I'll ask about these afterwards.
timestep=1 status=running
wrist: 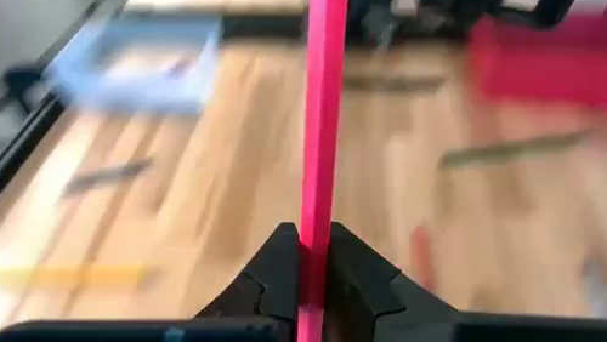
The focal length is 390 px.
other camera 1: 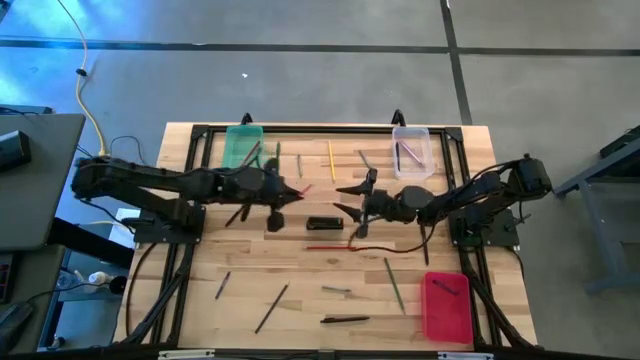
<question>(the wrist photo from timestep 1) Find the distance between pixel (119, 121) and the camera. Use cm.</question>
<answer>48.0 cm</answer>
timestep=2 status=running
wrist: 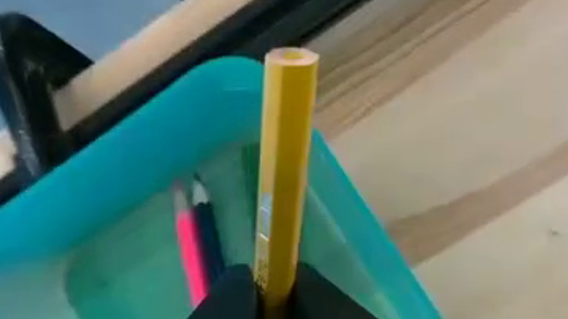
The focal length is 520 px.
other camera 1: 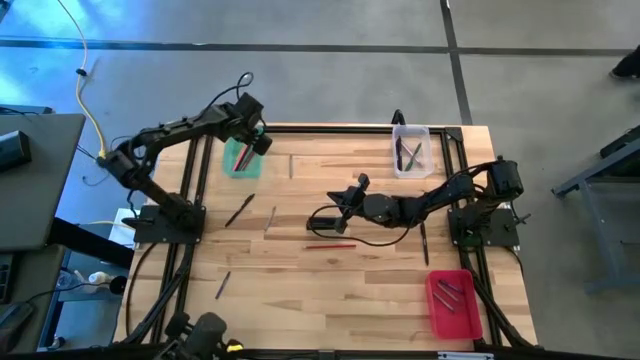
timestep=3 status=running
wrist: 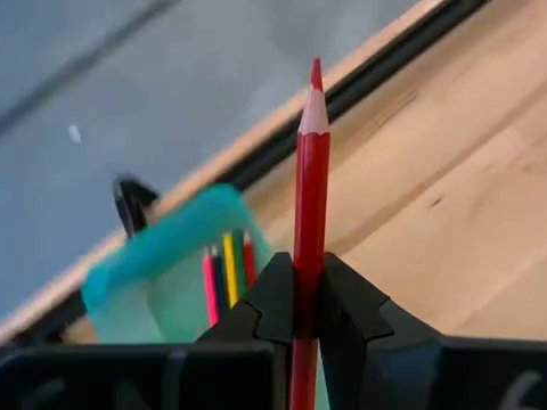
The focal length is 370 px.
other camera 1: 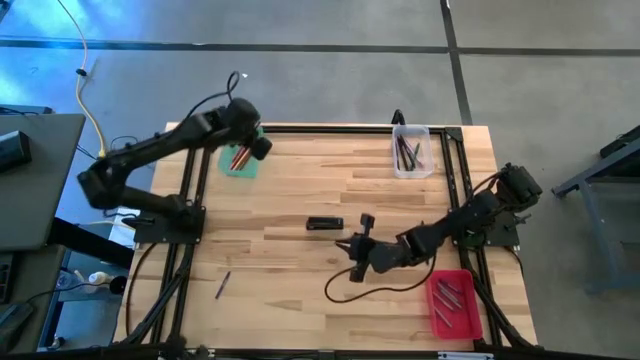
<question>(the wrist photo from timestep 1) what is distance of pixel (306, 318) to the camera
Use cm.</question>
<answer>9.0 cm</answer>
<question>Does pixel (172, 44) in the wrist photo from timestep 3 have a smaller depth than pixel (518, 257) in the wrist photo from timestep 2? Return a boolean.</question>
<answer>false</answer>
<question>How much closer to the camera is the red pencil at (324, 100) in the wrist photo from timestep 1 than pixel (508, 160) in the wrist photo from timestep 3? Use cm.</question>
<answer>21.5 cm</answer>
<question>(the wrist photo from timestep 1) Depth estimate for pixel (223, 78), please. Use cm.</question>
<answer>54.0 cm</answer>
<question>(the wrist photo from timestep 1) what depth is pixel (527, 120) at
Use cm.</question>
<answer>47.2 cm</answer>
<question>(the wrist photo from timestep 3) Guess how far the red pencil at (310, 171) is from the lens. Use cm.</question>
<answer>8.3 cm</answer>
